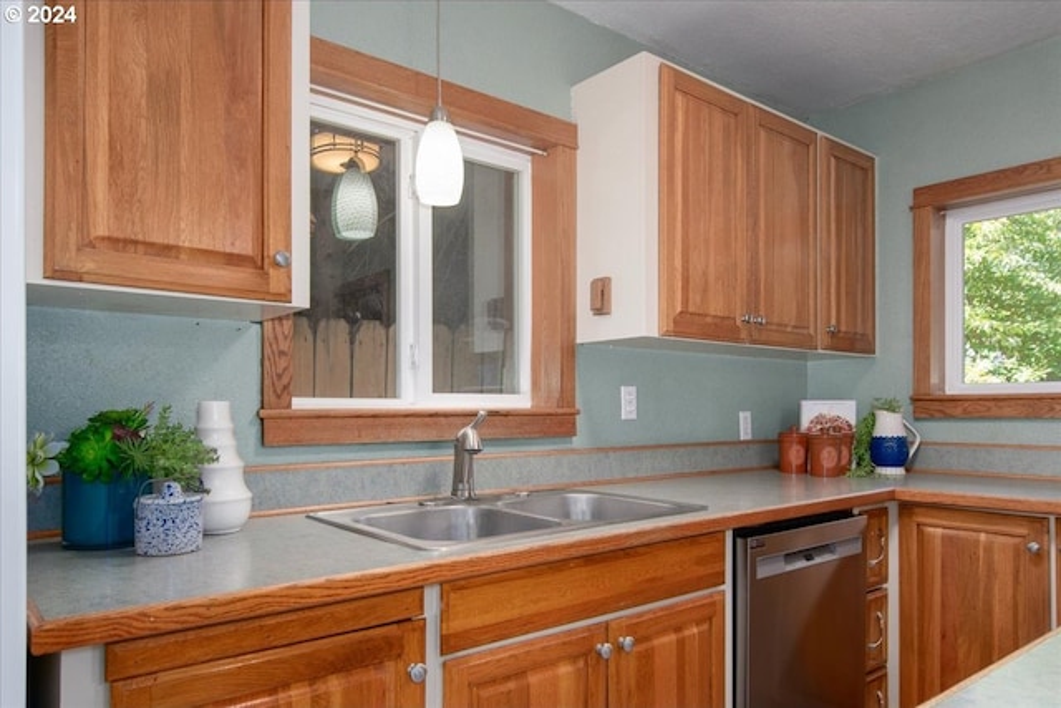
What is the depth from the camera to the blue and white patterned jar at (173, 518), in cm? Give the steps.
Opposite edges: (168, 480), (168, 556)
Physical size parallel to the image plane ≈ 13.8 cm
Apparent size = 556 - 480 = 76 px
Focal length ≈ 790 px
Distance from the camera = focal length * physical size / apparent size = 790 * 13.8 / 76 = 143.4 cm
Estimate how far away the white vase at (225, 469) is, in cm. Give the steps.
Opposite edges: (219, 400), (229, 533)
Physical size parallel to the image plane ≈ 28.0 cm
Apparent size = sqrt((229 - 219)^2 + (533 - 400)^2) = 133 px
Distance from the camera = focal length * physical size / apparent size = 790 * 28.0 / 133 = 166.3 cm
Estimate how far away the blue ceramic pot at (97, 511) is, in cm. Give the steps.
Opposite edges: (61, 488), (142, 488)
Physical size parallel to the image plane ≈ 15.3 cm
Apparent size = 142 - 61 = 81 px
Distance from the camera = focal length * physical size / apparent size = 790 * 15.3 / 81 = 149.2 cm
